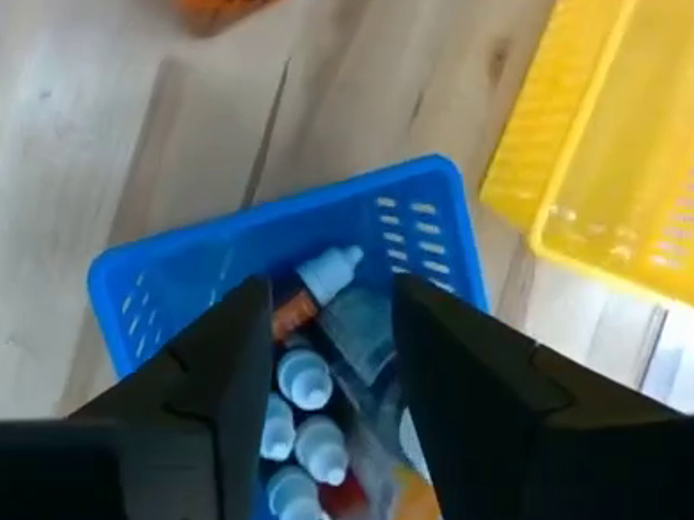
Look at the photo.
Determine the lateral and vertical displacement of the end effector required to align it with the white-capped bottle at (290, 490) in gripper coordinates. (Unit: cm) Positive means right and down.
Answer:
(-1.0, 10.4)
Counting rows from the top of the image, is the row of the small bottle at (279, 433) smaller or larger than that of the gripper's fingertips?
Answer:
larger
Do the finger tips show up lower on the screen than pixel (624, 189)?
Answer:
yes
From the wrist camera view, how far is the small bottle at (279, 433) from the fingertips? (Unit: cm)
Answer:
10.2
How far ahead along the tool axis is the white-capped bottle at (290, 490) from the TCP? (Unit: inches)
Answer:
2.2
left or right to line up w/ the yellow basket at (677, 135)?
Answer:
right
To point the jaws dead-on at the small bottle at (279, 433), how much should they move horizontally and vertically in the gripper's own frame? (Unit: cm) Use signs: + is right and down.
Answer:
(-1.4, 8.3)
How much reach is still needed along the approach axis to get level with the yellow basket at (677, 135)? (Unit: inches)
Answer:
6.2
